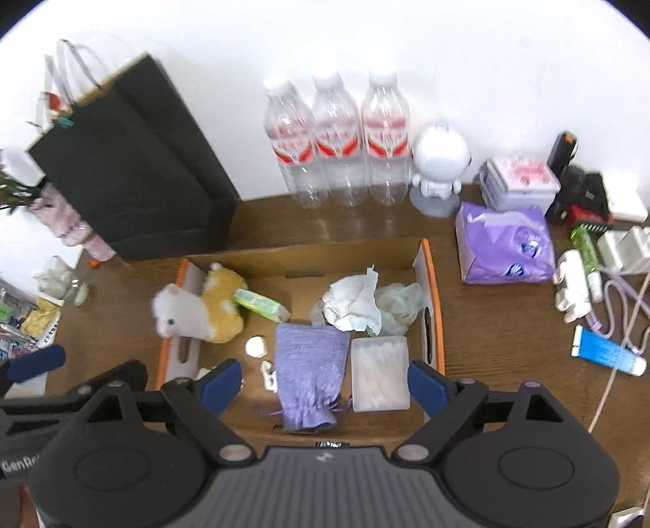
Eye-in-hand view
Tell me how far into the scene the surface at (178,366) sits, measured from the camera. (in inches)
13.9 inches.
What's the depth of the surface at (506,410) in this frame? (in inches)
3.0 inches.
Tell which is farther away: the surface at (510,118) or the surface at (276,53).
The surface at (510,118).
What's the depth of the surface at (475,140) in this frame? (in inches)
14.6 inches.
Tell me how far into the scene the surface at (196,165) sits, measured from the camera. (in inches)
15.2 inches.
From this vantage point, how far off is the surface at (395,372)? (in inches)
12.3 inches.
